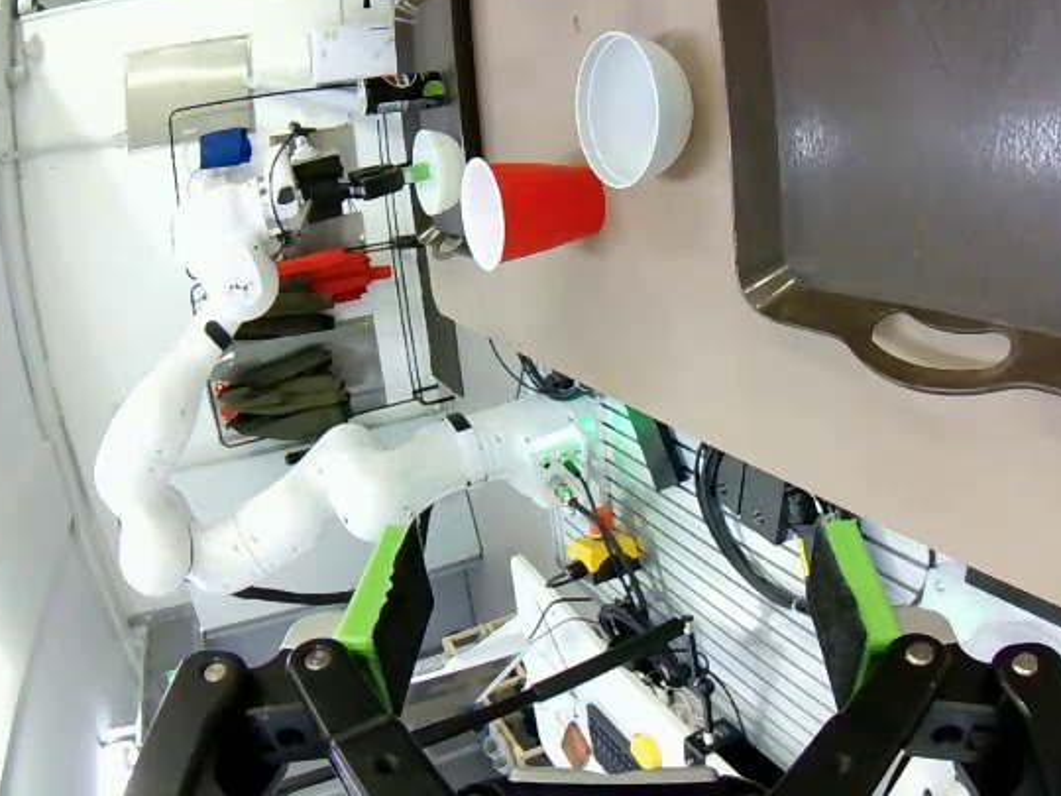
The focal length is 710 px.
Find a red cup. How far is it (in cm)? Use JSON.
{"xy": [523, 207], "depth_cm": 57.1}
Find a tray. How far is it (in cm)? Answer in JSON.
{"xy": [963, 34], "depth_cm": 28.9}
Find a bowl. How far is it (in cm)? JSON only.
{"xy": [635, 109], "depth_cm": 53.9}
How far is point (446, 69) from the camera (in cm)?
89.0
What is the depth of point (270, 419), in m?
3.92
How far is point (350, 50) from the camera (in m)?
3.63
